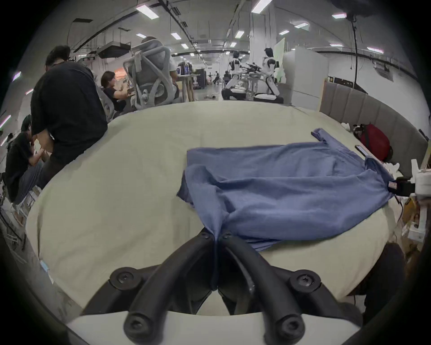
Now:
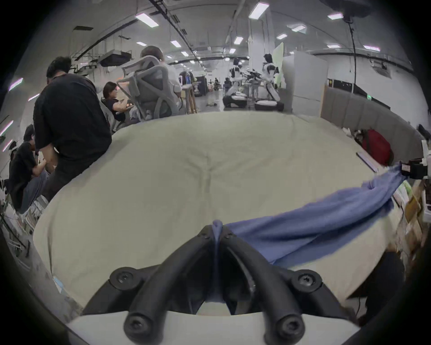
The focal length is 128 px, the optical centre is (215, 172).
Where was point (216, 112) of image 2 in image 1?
[215, 101]
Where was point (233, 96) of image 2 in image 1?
[232, 88]
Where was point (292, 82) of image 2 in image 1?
[292, 77]
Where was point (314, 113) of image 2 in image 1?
[313, 108]
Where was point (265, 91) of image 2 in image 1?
[264, 85]
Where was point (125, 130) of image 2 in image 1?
[122, 117]
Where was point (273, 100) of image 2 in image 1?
[272, 94]
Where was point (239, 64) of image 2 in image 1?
[239, 57]
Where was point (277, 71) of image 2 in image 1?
[277, 66]
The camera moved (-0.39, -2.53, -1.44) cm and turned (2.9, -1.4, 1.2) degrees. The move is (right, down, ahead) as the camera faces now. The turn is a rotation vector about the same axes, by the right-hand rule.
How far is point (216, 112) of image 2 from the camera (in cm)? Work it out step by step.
Same point in image 1: (215, 101)
Lens distortion: too large to triangulate
Estimated depth ≈ 89.3 cm
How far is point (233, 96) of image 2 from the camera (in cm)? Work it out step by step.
Same point in image 1: (232, 88)
Lens distortion: too large to triangulate
Estimated depth ≈ 326.5 cm
